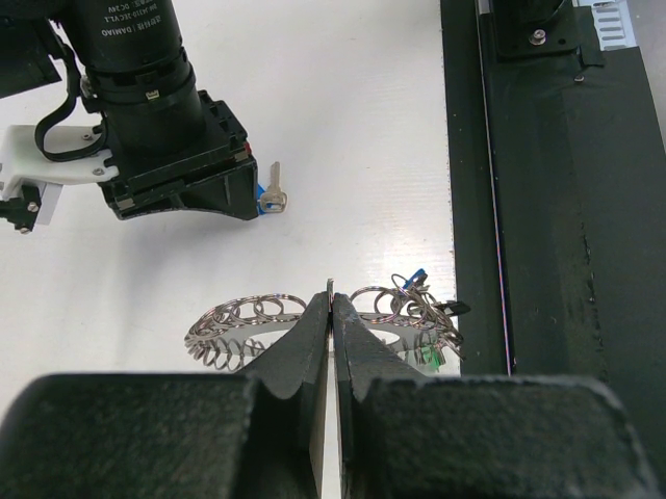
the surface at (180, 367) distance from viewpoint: 34.5 cm
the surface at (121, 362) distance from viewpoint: 35.6 cm
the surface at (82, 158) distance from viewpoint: 25.1 cm
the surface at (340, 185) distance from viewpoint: 37.1 cm
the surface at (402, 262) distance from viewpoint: 33.7 cm
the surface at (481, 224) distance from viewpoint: 33.9 cm
